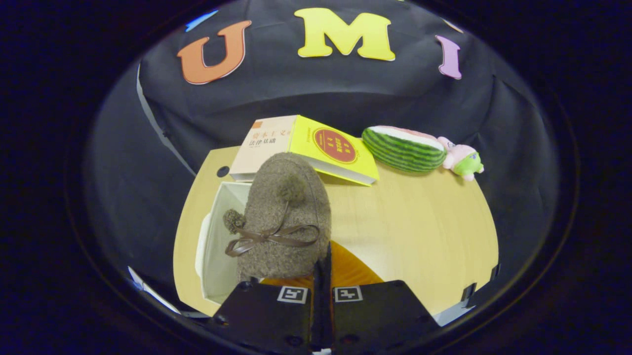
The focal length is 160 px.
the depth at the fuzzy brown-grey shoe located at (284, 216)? 104 mm from the camera.
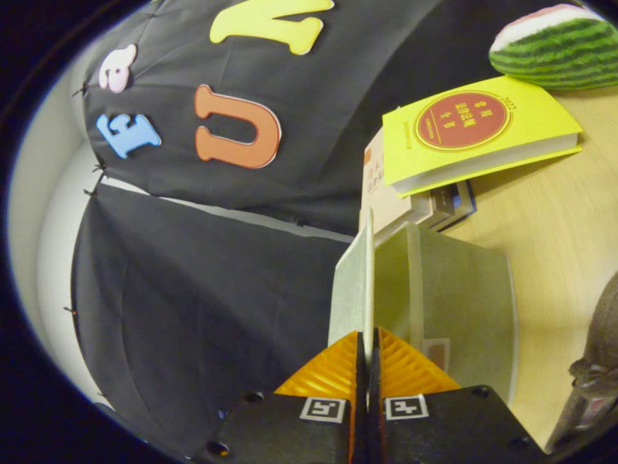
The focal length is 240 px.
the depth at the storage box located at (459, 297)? 172 mm from the camera.
